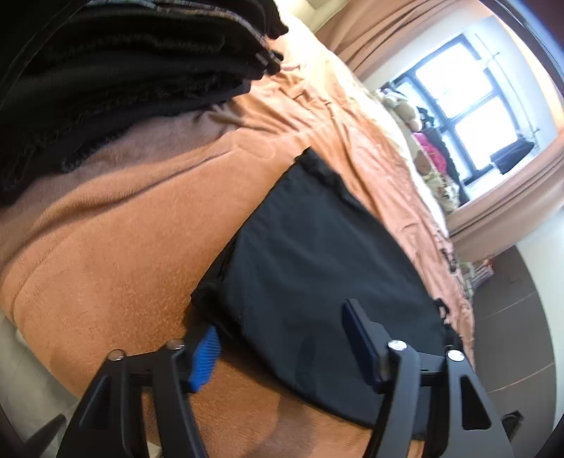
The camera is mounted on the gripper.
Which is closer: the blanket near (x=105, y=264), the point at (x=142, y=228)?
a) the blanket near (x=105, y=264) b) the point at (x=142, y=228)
a)

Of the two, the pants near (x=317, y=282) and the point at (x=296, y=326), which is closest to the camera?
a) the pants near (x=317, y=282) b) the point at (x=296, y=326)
b)

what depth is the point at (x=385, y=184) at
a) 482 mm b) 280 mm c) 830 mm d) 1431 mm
a)

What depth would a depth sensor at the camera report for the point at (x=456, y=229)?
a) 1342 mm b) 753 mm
a)

